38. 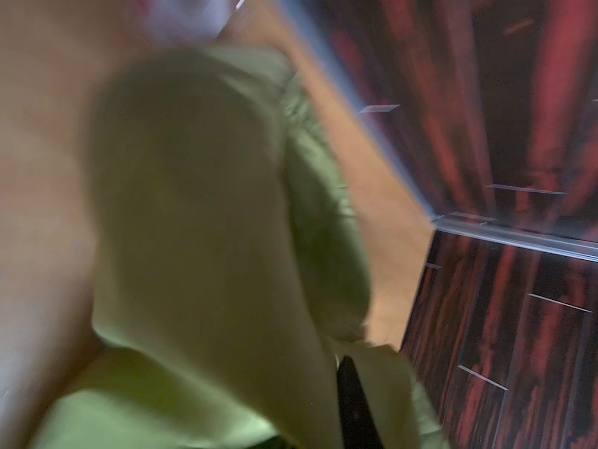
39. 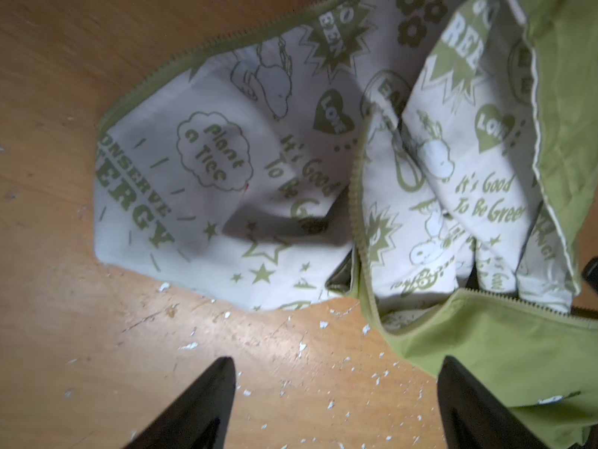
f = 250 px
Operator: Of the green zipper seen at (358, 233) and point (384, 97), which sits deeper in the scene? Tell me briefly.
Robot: Point (384, 97) is further away.
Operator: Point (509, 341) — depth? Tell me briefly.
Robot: It's 17.5 cm away.
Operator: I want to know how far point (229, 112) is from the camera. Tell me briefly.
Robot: Maybe 15.2 cm.
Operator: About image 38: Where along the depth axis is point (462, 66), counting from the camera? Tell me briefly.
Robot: Roughly 24.4 cm from the viewpoint.
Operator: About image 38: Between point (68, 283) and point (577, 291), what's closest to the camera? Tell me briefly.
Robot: Point (68, 283).
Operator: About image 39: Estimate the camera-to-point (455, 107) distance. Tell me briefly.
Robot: It's 12.6 cm away.
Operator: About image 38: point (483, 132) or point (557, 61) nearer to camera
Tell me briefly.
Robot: Point (557, 61), it seems.
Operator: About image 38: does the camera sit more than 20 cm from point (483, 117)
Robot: Yes
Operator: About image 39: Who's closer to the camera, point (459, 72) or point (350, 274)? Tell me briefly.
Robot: It looks like point (459, 72) is nearer.
